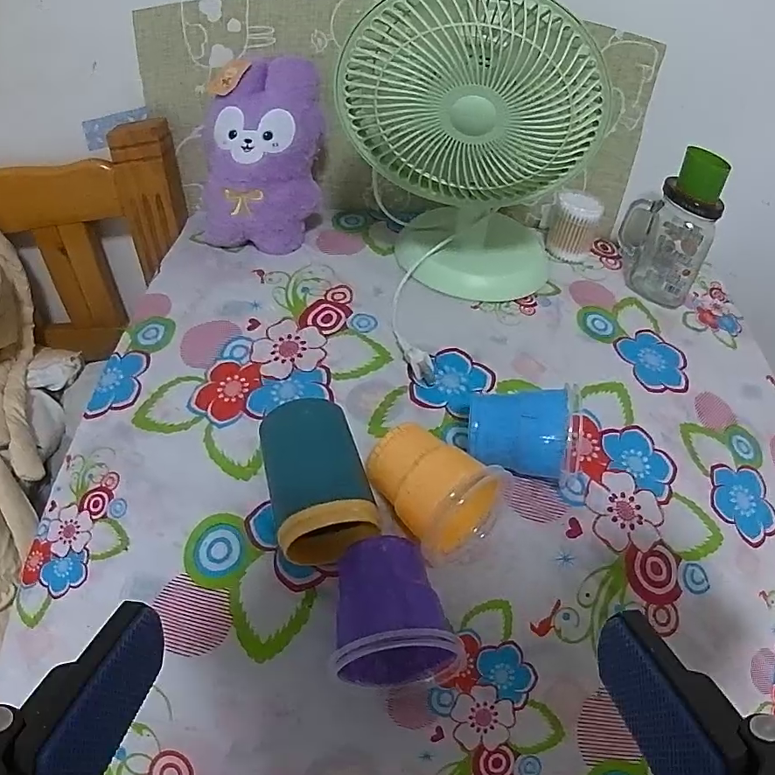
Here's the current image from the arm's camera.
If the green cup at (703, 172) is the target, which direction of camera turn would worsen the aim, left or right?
left
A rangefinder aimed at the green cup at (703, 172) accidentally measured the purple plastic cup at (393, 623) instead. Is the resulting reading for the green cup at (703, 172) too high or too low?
too low
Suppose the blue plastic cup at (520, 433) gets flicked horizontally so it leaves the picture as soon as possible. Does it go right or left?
right
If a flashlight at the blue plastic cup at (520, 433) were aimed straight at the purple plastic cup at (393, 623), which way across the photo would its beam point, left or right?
left
